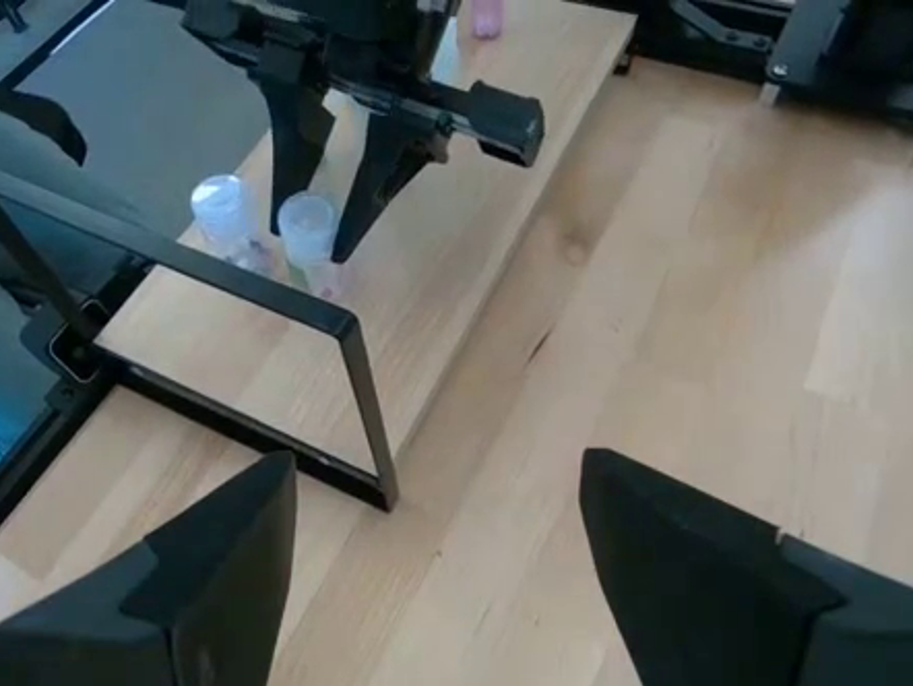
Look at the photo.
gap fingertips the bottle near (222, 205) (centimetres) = 29.4
